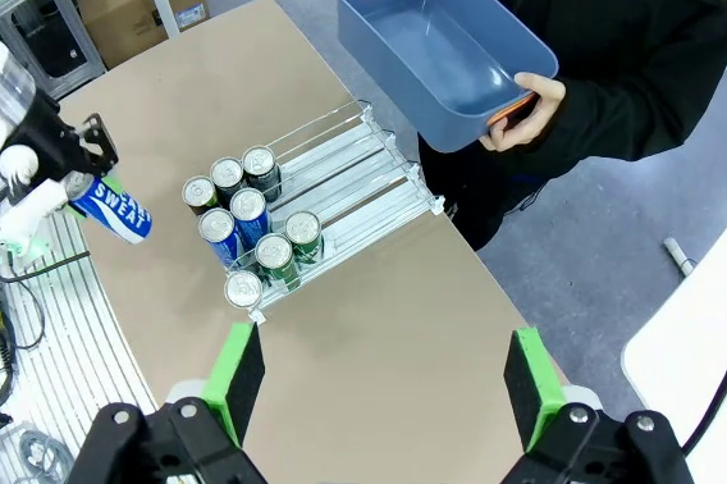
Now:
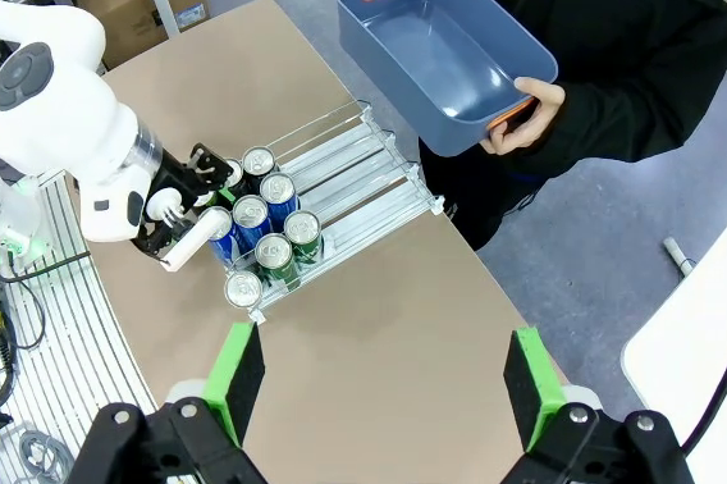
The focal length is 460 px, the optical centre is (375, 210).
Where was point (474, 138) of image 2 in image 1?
[474, 134]
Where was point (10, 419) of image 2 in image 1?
[10, 419]
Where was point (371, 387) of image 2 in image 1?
[372, 387]
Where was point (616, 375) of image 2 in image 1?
[616, 376]
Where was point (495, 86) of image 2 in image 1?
[495, 82]
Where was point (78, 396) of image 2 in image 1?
[78, 396]
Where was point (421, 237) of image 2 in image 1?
[422, 237]
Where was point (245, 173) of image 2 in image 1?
[245, 173]
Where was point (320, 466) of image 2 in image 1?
[319, 466]
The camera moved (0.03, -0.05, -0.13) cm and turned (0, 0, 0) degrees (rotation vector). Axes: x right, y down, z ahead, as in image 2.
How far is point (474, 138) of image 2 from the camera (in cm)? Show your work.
Same point in image 1: (474, 134)
Lens distortion: small
Without the rotation = (474, 134) rotated by (0, 0, 0) degrees = (474, 134)
Disparity in y = 134 - 138 = -4 px, too small to triangulate
Depth by eye ≈ 55.2 cm
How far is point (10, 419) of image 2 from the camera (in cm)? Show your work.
Same point in image 1: (10, 419)
Lens distortion: too large to triangulate
Depth by eye ≈ 65.8 cm
